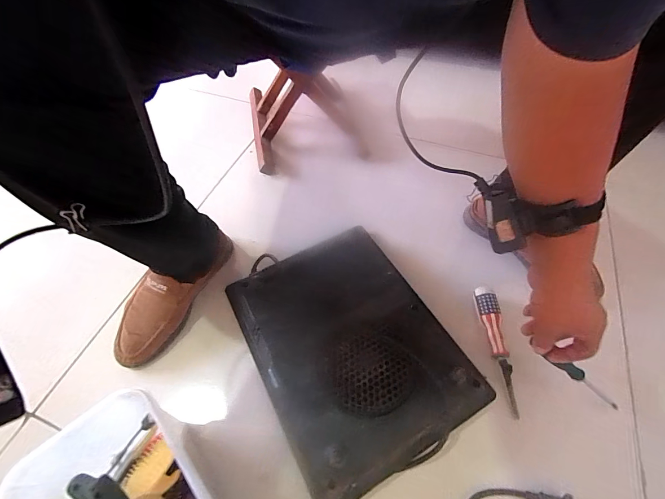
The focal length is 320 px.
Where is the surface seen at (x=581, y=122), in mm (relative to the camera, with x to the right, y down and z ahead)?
(224, -114, 289)

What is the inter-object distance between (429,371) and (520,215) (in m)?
0.229

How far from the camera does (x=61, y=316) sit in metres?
0.497

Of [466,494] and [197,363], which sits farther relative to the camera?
[197,363]

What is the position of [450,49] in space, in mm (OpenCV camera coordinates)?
(125, -210, 339)

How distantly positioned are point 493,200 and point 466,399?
26.0cm

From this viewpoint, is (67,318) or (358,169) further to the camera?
(358,169)

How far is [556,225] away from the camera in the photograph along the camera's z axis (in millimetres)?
334

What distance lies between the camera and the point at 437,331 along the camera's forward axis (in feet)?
1.592

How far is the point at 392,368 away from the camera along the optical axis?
1.422 feet

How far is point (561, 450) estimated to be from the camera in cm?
42.3

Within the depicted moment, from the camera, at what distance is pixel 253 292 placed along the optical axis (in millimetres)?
506

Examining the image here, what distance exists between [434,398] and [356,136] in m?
0.558

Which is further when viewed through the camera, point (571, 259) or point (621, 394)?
point (621, 394)

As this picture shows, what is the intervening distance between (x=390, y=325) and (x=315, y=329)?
0.110 metres

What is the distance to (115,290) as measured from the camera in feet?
1.820

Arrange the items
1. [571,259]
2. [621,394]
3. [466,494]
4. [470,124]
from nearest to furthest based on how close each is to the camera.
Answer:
[571,259] < [466,494] < [621,394] < [470,124]

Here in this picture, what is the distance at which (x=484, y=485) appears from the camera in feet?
1.328

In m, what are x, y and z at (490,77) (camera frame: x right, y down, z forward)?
(0.373, -0.405, 0.756)

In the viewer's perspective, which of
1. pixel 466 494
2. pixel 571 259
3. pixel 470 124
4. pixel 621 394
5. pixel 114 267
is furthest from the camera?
pixel 470 124

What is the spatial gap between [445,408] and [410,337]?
0.097 metres

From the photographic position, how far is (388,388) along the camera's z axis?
0.418m

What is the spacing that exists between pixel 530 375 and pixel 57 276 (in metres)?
0.746
